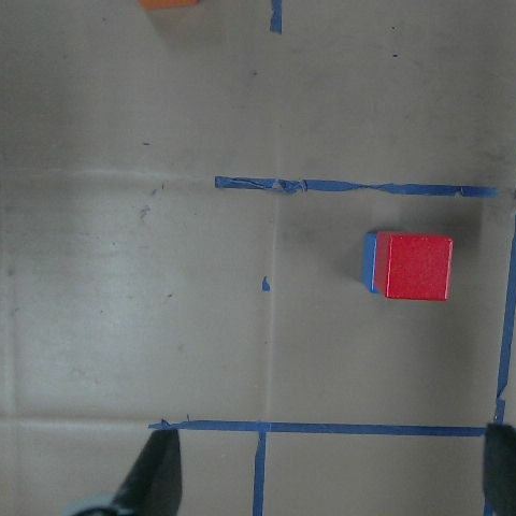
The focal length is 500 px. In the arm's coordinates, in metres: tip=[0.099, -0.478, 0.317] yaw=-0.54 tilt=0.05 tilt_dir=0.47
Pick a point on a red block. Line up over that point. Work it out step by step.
Red block: at (413, 262)
Spot straight below the gripper: (297, 295)
Error right in the picture ≈ 0.088 m
Error up in the picture ≈ 0.036 m
Picture right, in the arm's axes = (cos(yaw), sin(yaw)) = (cos(-0.54), sin(-0.54)) = (0.858, -0.514)
Picture up, in the arm's axes = (-sin(yaw), cos(yaw)) = (0.514, 0.858)
Move = error right × picture right + error up × picture up = 0.088 × (0.858, -0.514) + 0.036 × (0.514, 0.858) = (0.094, -0.014) m
New position = tip + move = (0.099, -0.478) + (0.094, -0.014) = (0.193, -0.492) m
Distance to move = √(0.094² + (-0.014)²) = 0.095 m
Lined up before moving (within 0.02 m)? 0.095 ≥ 0.02, so no
